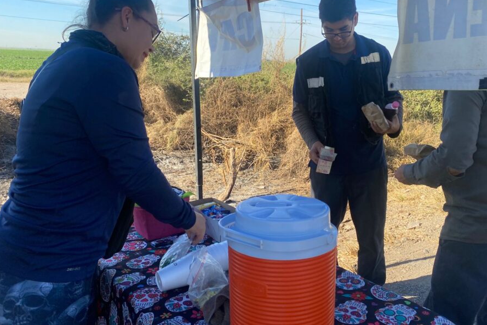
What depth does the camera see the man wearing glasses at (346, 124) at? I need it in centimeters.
It's about 229.0 centimeters away.
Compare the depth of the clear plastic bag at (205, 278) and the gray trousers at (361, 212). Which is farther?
It would be the gray trousers.
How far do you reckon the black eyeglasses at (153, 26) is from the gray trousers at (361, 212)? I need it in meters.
It's about 1.344 meters.
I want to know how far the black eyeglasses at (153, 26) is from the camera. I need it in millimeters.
Somewhere near 1509 millimeters.
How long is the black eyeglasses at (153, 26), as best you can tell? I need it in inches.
6.4 inches, roughly.
